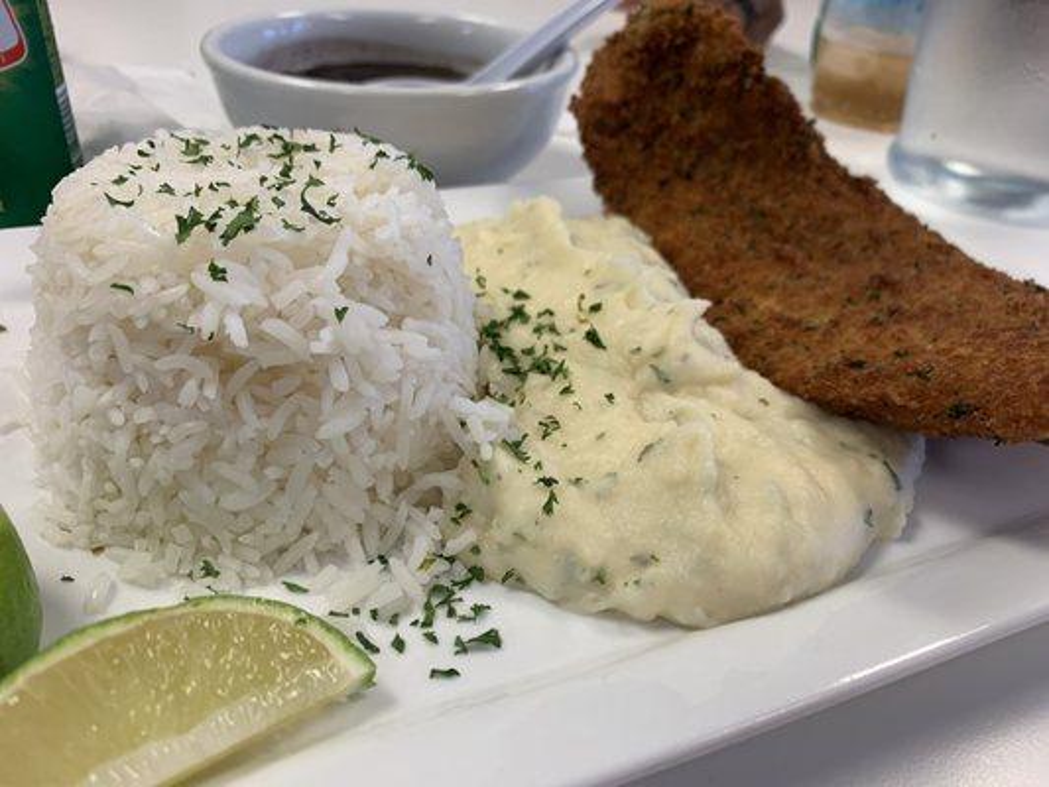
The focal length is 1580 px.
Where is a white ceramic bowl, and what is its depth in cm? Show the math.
Pixel: (390, 113)
Edges: (201, 50), (555, 117)
Apparent size = √((555 - 201)² + (117 - 50)²) = 360 px
Actual size ≈ 10.2 cm
Distance = focal length × actual size / apparent size = 1580 × 10.2 / 360 = 44.8 cm
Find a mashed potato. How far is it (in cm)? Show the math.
Pixel: (654, 439)
Edges: (461, 239), (827, 585)
Apparent size = √((827 - 461)² + (585 - 239)²) = 504 px
Actual size ≈ 10.2 cm
Distance = focal length × actual size / apparent size = 1580 × 10.2 / 504 = 32.0 cm
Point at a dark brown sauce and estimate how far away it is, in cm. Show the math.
Pixel: (378, 71)
Edges: (286, 71), (467, 75)
Apparent size = √((467 - 286)² + (75 - 71)²) = 181 px
Actual size ≈ 5.5 cm
Distance = focal length × actual size / apparent size = 1580 × 5.5 / 181 = 48.0 cm
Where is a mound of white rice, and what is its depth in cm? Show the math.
Pixel: (254, 364)
Edges: (128, 148), (396, 605)
Apparent size = √((396 - 128)² + (605 - 148)²) = 530 px
Actual size ≈ 10.6 cm
Distance = focal length × actual size / apparent size = 1580 × 10.6 / 530 = 31.6 cm
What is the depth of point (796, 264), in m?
0.376
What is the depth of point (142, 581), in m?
0.305
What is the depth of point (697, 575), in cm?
30.0
